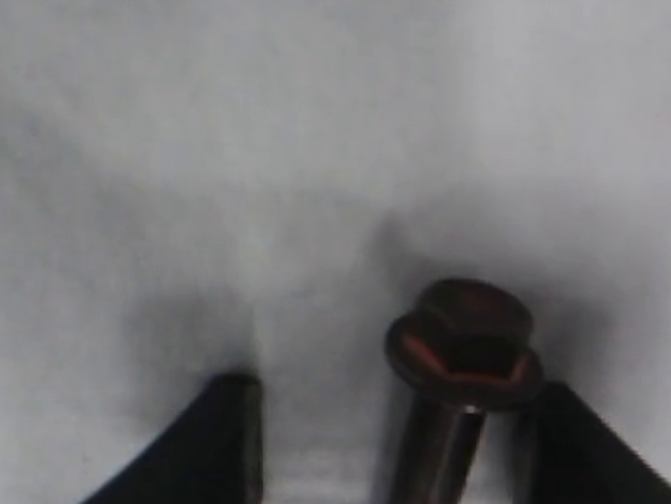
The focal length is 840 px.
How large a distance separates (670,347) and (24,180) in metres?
0.081

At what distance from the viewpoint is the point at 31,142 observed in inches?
3.75

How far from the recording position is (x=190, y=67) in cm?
9.2

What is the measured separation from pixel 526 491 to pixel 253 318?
0.042m

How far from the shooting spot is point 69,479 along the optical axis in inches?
4.42

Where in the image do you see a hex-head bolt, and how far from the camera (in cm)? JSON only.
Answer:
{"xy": [446, 438], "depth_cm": 10.0}

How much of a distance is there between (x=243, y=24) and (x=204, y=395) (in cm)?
4.6

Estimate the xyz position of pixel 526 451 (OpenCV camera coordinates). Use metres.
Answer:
(0.025, 0.026, 0.110)

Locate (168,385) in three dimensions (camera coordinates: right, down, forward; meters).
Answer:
(-0.021, 0.017, 0.108)

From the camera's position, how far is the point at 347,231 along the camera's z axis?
0.100 m

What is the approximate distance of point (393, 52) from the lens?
0.092m

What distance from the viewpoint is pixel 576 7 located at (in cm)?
9.1

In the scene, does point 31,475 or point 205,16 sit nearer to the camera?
point 205,16

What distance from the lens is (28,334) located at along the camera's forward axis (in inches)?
4.11

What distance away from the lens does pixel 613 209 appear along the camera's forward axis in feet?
0.329
